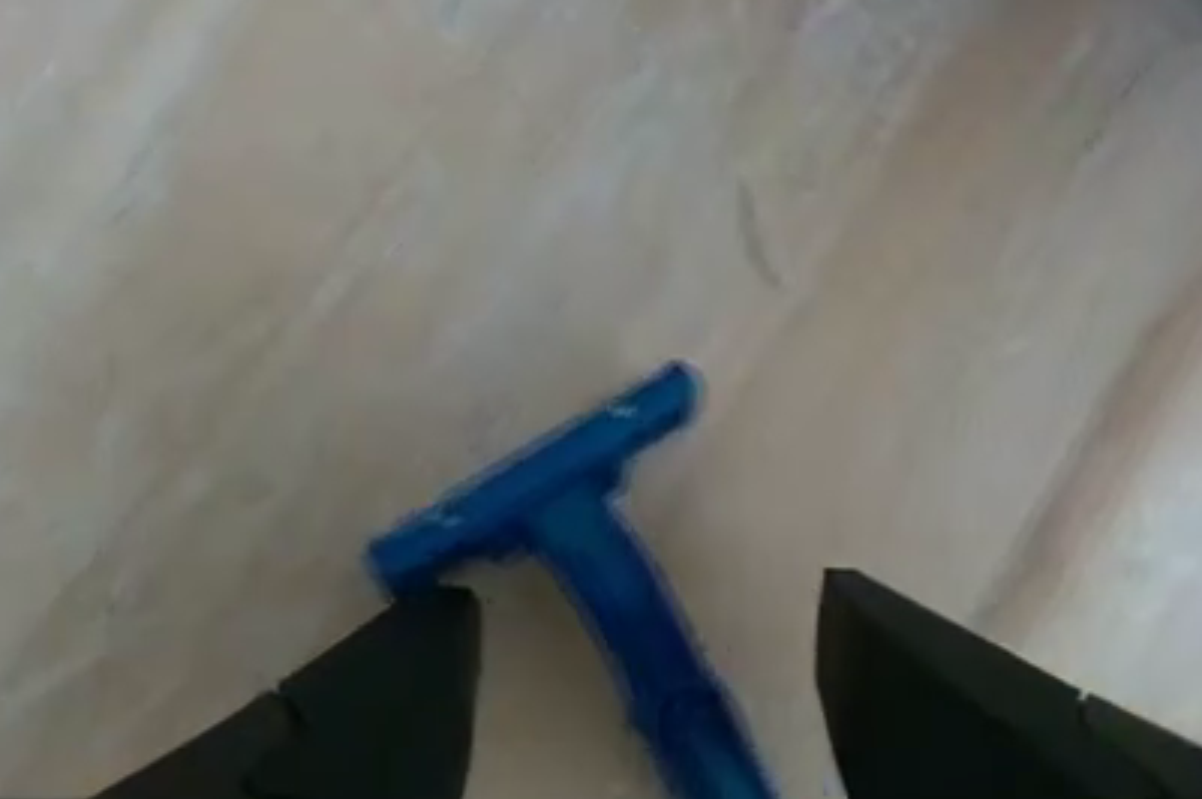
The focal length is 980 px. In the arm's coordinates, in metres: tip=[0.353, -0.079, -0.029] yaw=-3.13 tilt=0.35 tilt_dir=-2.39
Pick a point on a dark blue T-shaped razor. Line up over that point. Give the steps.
Dark blue T-shaped razor: pixel (605, 569)
Going straight down, the gripper lands at: (632, 602)
Error right in the picture: about -0.008 m
Error up in the picture: about 0.008 m
Picture right, in the arm's axes = (cos(yaw), sin(yaw)) = (cos(-3.13), sin(-3.13)) = (-1.000, -0.012)
Picture up, in the arm's axes = (-sin(yaw), cos(yaw)) = (0.012, -1.000)
Move = error right * picture right + error up * picture up = -0.008 * (-1.000, -0.012) + 0.008 * (0.012, -1.000) = (0.008, -0.008) m
Target = tip + move = (0.353, -0.079) + (0.008, -0.008) = (0.361, -0.087) m
Length of the move = sqrt(0.008^2 + (-0.008)^2) = 0.011 m
Lined up to begin with (within 0.02 m)? 0.011 < 0.02, so yes
